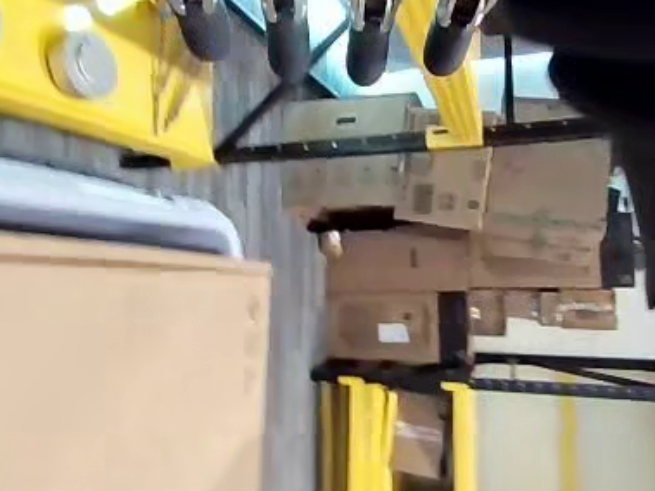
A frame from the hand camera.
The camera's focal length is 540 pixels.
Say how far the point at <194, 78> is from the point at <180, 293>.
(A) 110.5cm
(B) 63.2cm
(B)
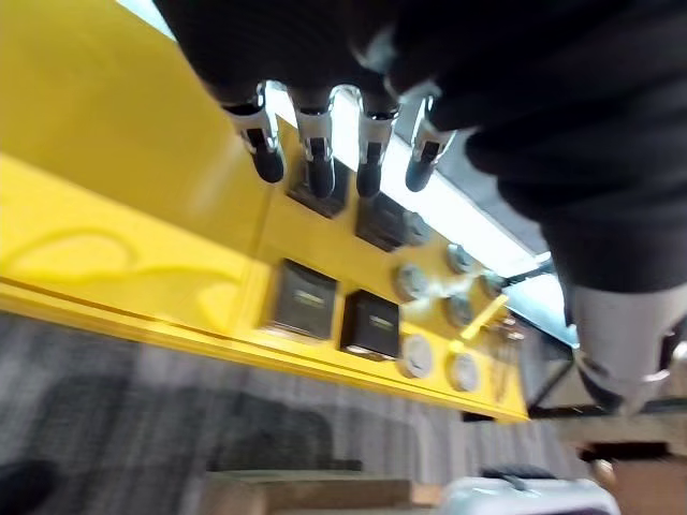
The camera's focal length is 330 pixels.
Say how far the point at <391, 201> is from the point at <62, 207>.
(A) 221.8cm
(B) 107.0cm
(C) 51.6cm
(C)
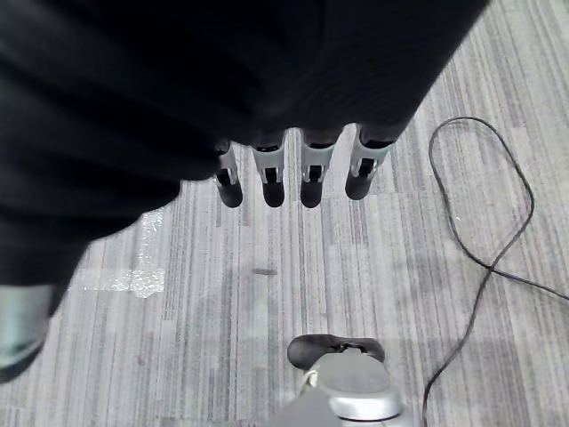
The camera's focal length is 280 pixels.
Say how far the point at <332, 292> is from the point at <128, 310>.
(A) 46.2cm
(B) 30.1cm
(A)
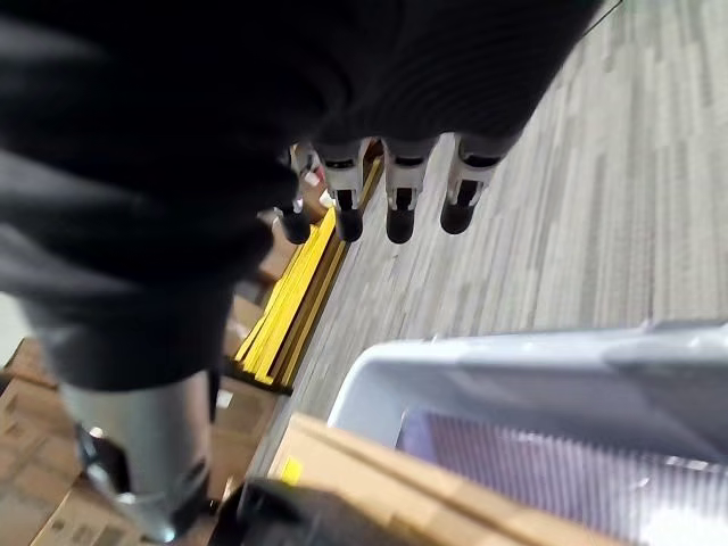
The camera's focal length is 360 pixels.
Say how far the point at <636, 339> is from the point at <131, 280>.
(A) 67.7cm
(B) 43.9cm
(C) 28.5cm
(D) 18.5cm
(D)
